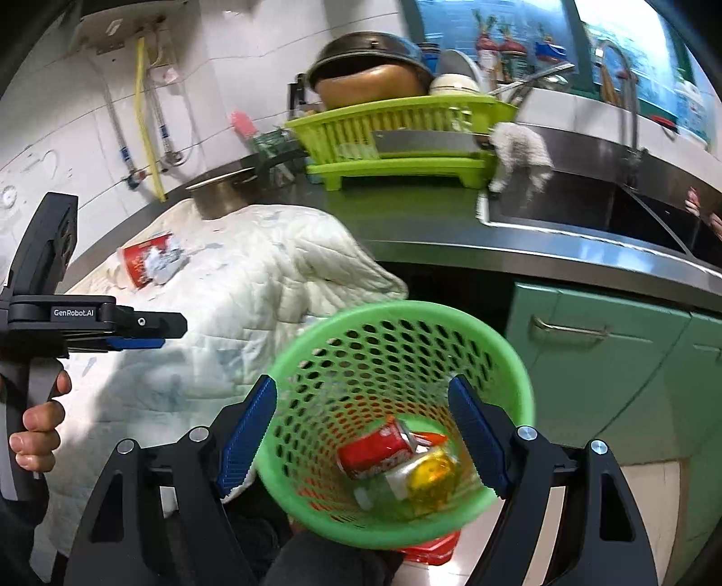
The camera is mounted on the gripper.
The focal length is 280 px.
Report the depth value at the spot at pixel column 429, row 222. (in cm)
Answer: 36.9 cm
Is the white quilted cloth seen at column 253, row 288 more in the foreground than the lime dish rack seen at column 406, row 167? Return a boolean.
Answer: True
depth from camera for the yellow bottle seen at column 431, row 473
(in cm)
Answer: 33.7 cm
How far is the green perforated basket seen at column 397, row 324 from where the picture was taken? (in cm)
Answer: 34.8 cm
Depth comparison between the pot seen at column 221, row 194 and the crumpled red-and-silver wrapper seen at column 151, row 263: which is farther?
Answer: The pot
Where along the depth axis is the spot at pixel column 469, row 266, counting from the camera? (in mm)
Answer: 319 mm
